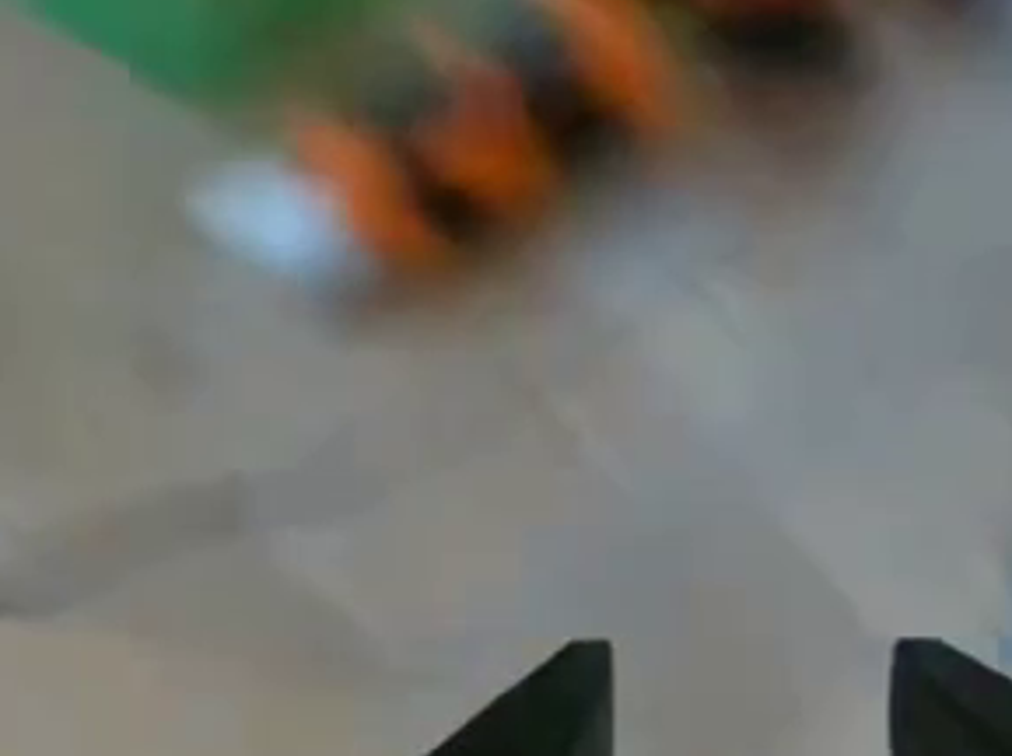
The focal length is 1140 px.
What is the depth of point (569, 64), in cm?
23.9
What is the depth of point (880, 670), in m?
0.210
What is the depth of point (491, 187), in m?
0.248
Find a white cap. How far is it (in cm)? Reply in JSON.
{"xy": [264, 208], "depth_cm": 25.2}
